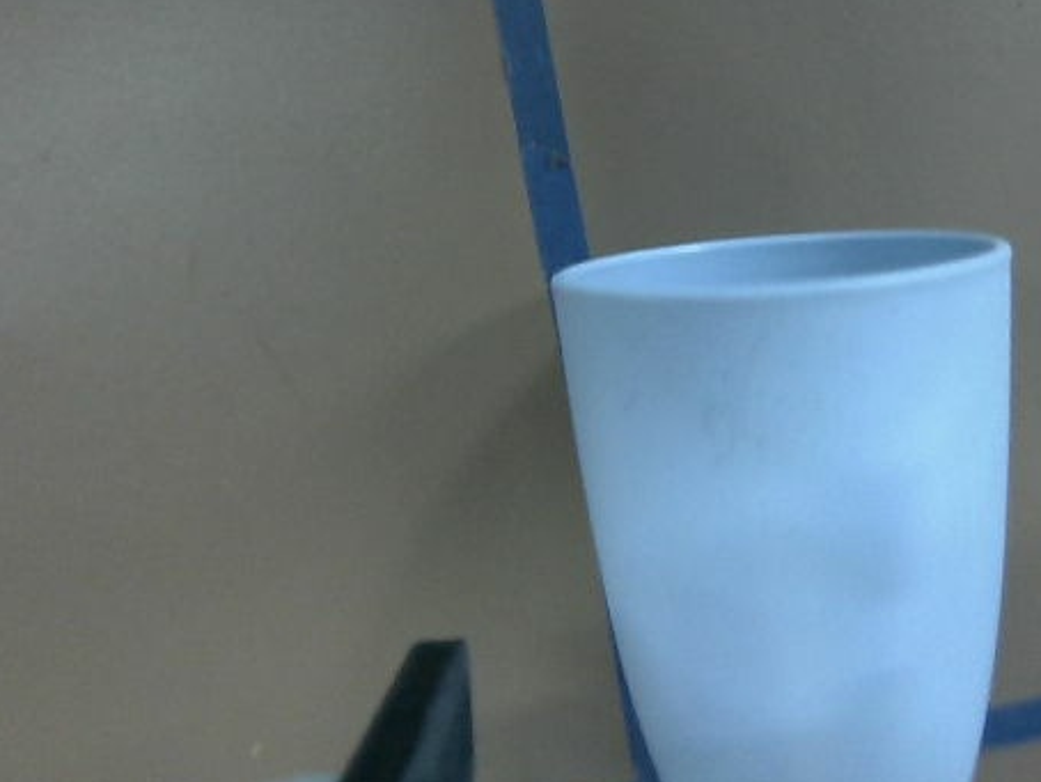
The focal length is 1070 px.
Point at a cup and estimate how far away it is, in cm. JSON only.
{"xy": [794, 397], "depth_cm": 15.2}
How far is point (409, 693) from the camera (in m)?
0.13
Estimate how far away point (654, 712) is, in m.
0.17
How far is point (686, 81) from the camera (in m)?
0.22
